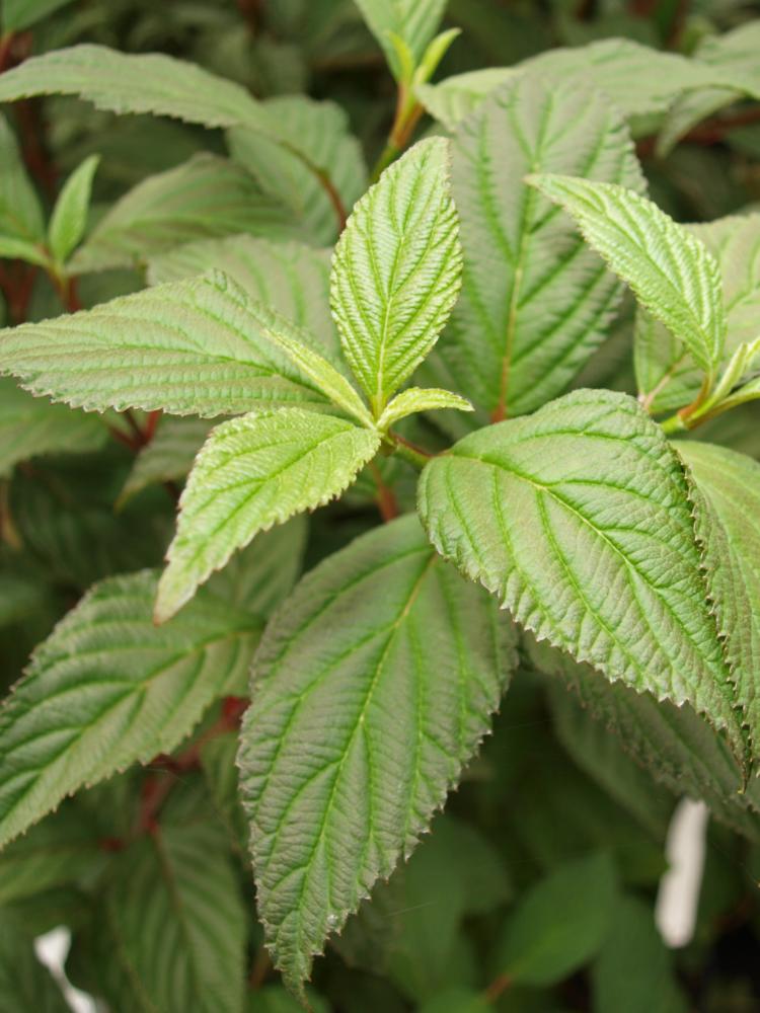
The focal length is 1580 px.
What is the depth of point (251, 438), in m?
0.254
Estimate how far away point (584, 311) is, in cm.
29.9
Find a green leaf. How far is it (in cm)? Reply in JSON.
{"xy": [360, 727], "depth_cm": 27.5}
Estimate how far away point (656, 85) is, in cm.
32.6
